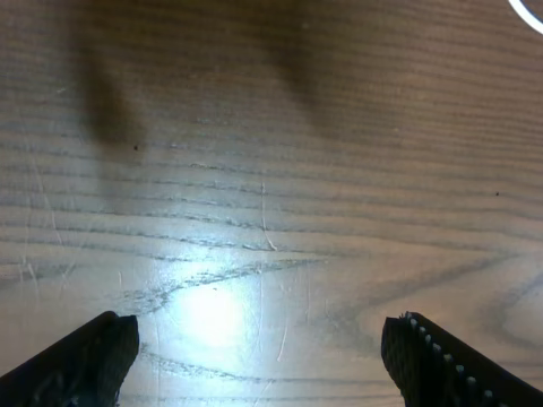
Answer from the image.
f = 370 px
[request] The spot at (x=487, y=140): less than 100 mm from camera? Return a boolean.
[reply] False
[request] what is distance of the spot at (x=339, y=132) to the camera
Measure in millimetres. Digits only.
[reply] 153
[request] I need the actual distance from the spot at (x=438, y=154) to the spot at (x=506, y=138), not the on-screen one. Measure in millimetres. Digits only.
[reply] 36
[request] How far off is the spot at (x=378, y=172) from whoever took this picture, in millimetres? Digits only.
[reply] 164
